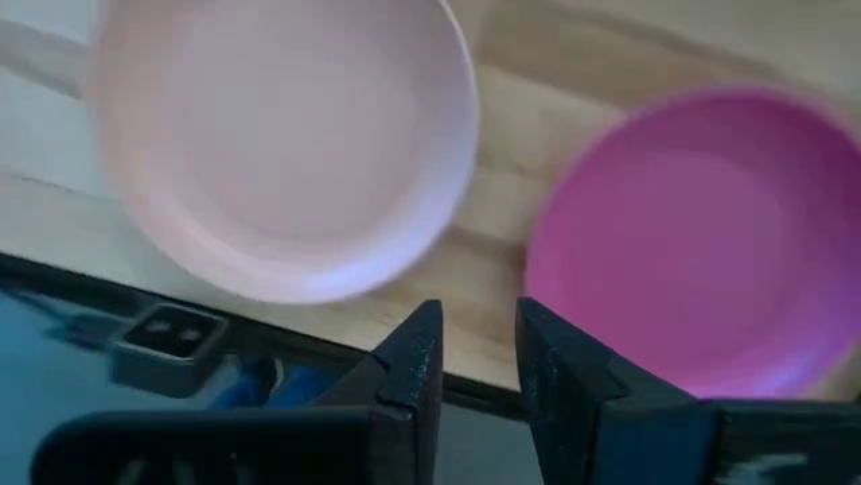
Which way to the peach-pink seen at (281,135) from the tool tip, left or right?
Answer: left
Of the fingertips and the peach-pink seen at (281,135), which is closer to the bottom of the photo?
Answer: the fingertips
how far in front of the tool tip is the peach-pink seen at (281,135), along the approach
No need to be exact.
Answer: about 6 in
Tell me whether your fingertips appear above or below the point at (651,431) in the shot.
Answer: above
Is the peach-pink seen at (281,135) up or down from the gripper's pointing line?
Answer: up
